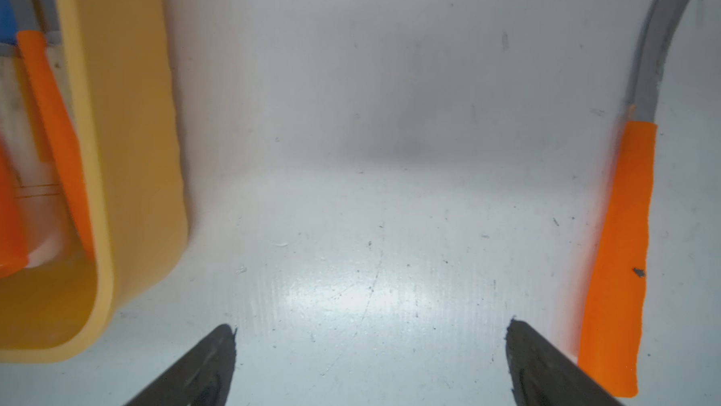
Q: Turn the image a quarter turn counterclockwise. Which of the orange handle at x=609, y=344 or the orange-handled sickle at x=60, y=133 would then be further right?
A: the orange handle
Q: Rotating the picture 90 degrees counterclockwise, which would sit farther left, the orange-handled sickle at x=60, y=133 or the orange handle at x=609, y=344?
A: the orange-handled sickle
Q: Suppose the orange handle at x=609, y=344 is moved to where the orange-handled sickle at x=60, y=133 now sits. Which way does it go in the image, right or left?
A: left
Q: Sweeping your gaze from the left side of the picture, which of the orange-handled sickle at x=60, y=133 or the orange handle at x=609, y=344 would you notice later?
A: the orange handle
